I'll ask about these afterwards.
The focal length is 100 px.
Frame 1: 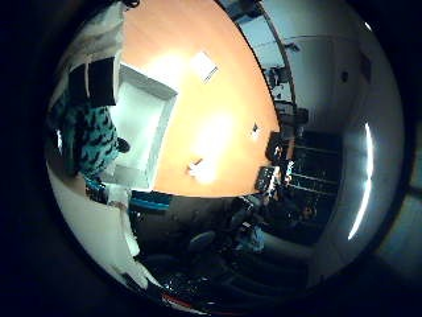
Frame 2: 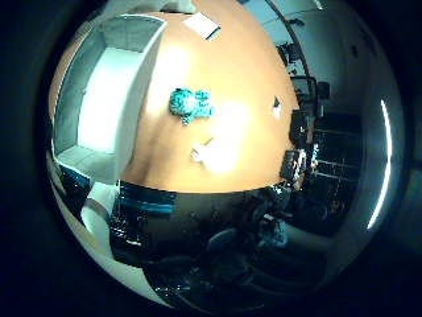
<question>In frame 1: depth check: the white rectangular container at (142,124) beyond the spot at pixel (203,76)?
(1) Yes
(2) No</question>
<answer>(2)</answer>
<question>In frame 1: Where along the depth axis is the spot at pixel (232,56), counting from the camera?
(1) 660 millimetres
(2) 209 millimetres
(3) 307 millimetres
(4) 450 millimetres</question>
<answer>(1)</answer>
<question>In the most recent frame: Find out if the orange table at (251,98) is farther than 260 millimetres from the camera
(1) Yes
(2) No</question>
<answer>(1)</answer>
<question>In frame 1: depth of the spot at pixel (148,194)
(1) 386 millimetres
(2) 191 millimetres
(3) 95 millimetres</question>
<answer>(1)</answer>
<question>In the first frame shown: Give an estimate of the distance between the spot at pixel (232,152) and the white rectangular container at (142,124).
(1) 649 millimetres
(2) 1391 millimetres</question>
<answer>(1)</answer>
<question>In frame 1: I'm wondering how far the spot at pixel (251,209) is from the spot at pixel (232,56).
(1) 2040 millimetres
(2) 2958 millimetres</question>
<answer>(2)</answer>
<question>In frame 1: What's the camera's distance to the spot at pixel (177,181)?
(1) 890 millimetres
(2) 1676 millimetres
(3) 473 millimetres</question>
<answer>(3)</answer>
